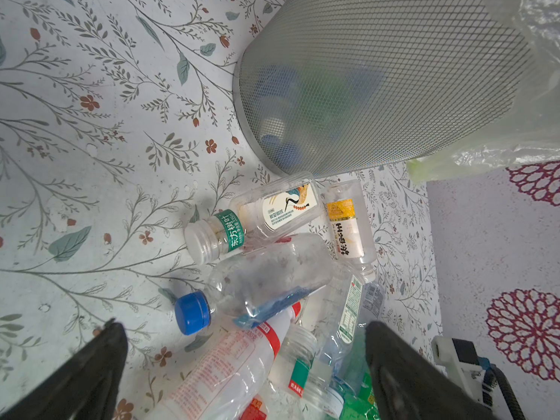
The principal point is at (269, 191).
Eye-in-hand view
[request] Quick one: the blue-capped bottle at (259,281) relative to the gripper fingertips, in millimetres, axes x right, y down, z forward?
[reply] (10, 27, 143)
